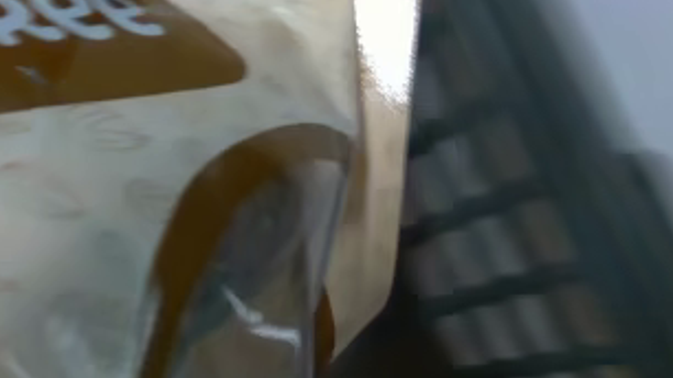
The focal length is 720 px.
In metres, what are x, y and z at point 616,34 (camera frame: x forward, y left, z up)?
(0.352, -0.132, 0.072)

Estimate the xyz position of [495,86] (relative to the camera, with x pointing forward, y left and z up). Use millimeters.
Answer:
(269, -58, 37)

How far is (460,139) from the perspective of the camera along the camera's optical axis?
0.938 ft

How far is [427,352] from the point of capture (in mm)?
335

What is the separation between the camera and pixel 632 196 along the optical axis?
0.835ft

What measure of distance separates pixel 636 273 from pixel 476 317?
7.6cm

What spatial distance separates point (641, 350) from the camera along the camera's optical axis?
25.4 cm

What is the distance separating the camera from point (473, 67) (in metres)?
0.273

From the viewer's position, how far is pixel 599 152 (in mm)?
258

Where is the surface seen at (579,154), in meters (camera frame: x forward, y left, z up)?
(0.259, -0.086, 0.011)

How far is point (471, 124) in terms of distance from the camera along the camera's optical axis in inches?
11.04

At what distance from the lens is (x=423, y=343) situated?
1.100 ft

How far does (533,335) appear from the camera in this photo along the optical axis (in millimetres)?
288
